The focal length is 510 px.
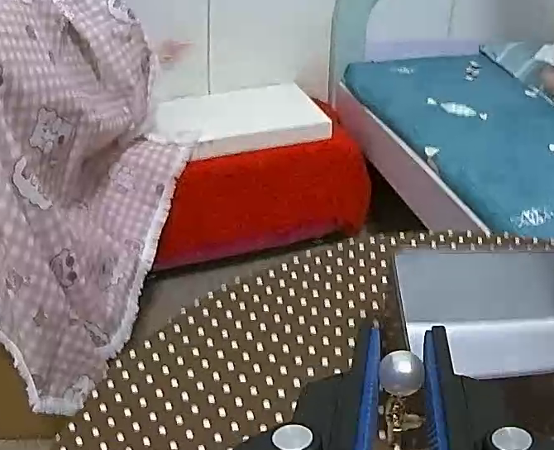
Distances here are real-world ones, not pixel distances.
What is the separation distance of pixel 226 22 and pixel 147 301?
78.9cm

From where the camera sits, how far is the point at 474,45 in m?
1.596

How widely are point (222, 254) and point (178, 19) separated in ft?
2.156

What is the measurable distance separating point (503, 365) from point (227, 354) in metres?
0.174

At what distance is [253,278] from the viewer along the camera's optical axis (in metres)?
0.370

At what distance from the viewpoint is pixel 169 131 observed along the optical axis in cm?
127.5

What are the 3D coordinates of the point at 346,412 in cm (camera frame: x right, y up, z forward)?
(1.2, -3.5, 9.0)

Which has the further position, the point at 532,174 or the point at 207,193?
the point at 207,193

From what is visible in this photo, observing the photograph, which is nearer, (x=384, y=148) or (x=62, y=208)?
(x=62, y=208)

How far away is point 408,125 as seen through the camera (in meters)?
1.202

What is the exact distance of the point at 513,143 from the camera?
1120mm

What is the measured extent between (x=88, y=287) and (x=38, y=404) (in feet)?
0.733

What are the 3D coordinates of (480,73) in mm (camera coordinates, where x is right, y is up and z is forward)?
(636, 491, 1479)

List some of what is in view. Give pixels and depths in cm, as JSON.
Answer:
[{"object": "pearl", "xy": [401, 371], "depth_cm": 11.5}]

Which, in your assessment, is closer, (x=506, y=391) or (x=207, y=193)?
(x=506, y=391)

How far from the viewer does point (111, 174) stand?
1.151 meters

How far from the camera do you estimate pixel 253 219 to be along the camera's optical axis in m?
1.330

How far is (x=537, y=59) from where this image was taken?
1.327 m
